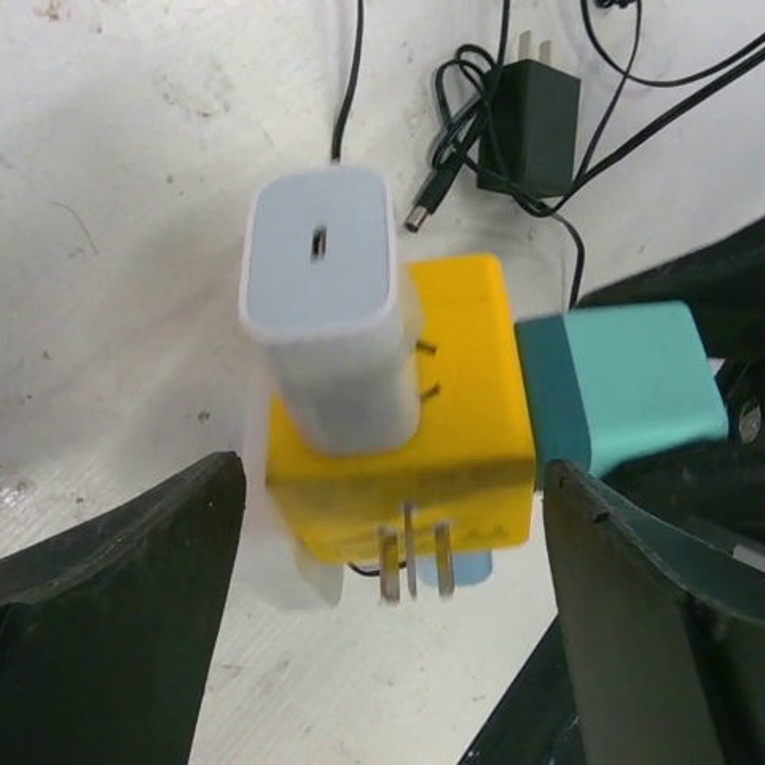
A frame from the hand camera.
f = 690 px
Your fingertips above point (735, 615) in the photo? Yep.
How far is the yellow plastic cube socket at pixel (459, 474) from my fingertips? Roughly 0.6 inches.
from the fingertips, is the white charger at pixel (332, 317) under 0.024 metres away nope
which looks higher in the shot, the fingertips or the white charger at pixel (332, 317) The white charger at pixel (332, 317).
